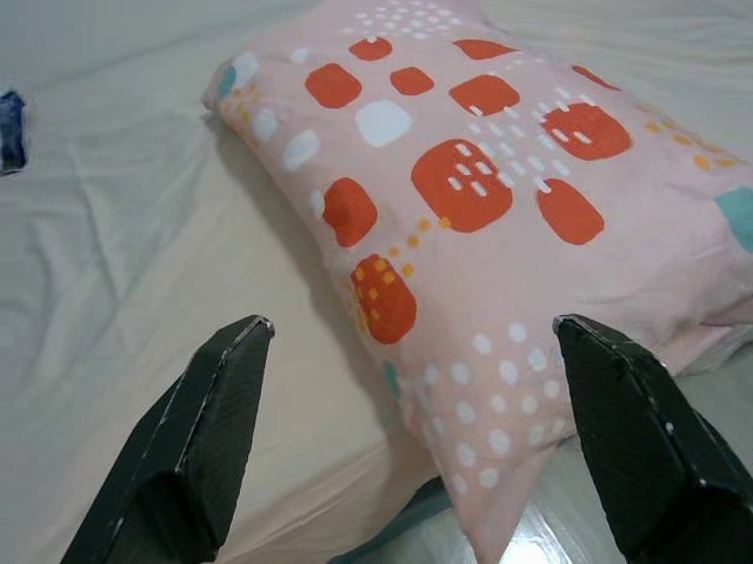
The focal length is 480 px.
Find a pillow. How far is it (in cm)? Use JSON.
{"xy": [485, 193], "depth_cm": 38.0}
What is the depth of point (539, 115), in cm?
41.6
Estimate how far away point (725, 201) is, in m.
0.361
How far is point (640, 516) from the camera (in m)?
0.076
